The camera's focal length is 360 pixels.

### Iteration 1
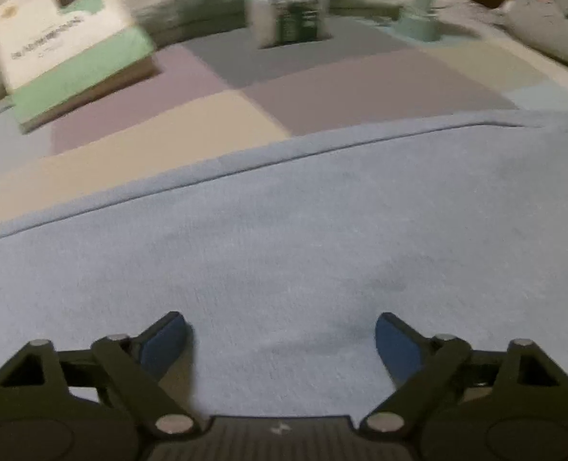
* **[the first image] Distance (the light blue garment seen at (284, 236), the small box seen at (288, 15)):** 29 centimeters

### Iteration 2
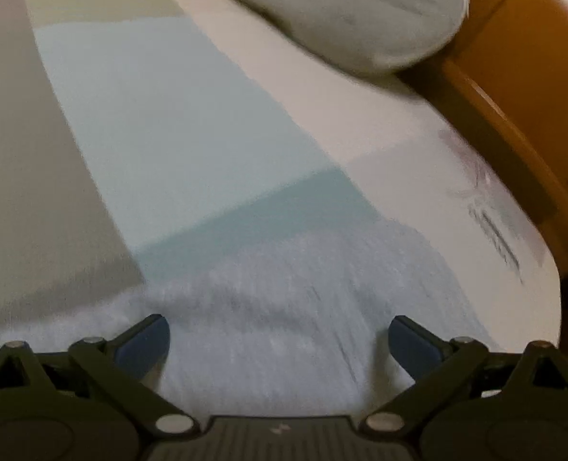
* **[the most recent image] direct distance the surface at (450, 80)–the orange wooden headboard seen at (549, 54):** 17 centimeters
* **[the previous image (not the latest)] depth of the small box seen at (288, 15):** 35 centimeters

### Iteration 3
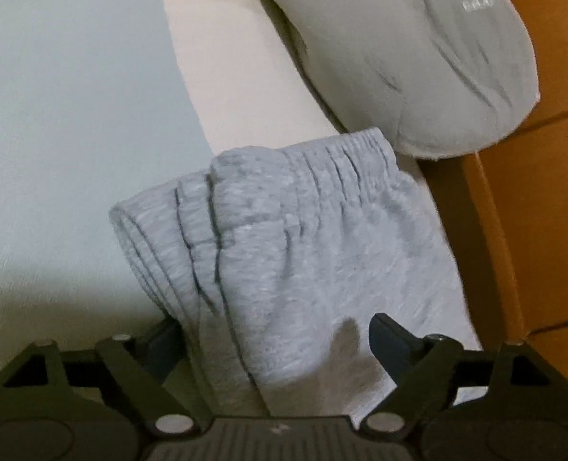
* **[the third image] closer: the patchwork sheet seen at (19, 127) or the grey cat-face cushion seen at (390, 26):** The patchwork sheet
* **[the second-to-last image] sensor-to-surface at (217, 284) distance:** 15 centimeters
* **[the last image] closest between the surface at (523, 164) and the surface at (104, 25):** The surface at (104, 25)
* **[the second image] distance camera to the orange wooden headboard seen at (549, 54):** 36 centimeters
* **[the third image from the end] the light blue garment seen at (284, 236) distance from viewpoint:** 19 centimeters
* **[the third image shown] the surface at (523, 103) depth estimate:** 29 centimeters
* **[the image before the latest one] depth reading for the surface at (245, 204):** 21 centimeters
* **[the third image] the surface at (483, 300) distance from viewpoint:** 41 centimeters
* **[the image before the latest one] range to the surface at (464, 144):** 46 centimeters
